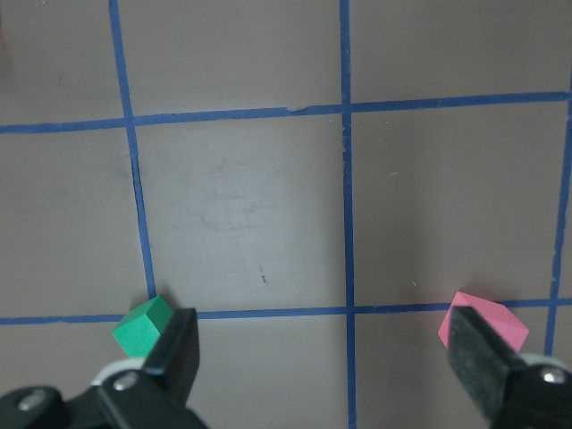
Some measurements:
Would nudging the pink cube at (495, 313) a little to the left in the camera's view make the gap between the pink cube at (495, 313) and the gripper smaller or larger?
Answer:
smaller
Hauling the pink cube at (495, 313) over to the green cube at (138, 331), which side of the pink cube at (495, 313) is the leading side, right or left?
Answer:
left
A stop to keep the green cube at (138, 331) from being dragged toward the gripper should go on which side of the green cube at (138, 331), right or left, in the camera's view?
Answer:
right
